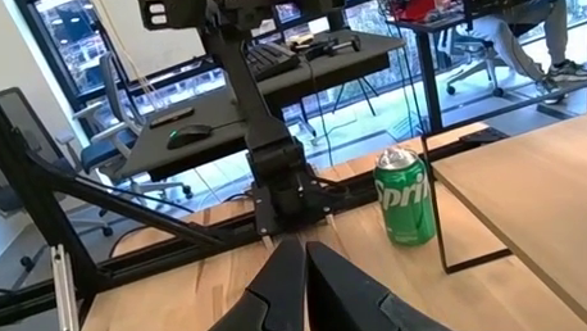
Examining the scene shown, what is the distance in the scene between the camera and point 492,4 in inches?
83.69

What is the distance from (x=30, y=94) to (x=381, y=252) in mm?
3267

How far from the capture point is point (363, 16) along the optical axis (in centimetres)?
331.1

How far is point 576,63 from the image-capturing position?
2835 millimetres

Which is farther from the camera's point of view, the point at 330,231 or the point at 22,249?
the point at 22,249

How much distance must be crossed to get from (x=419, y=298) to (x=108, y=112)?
3.190 meters

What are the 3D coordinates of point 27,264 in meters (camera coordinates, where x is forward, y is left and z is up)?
(2.796, 1.881, -0.701)

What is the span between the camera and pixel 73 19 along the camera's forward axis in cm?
321.7

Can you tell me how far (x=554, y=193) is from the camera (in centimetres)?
34.1

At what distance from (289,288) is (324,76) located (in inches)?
39.44

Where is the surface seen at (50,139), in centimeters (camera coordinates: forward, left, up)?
(280.9, 169.5, 18.3)

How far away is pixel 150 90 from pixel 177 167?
2.323 metres

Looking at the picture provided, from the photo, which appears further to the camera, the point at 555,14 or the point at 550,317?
the point at 555,14

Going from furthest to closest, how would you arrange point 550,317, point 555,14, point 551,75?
1. point 551,75
2. point 555,14
3. point 550,317

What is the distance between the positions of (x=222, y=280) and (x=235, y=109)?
27.01 inches

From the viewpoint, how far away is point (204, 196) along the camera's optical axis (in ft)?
9.759

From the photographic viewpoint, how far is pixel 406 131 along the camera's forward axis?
9.656 ft

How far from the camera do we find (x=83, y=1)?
10.425ft

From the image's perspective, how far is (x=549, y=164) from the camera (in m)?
0.378

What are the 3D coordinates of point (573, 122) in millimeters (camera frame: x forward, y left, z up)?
(433, -282, 43)

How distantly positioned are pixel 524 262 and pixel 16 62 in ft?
11.658

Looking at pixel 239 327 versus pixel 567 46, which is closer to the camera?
pixel 239 327

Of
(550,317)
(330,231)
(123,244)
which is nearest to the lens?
(550,317)
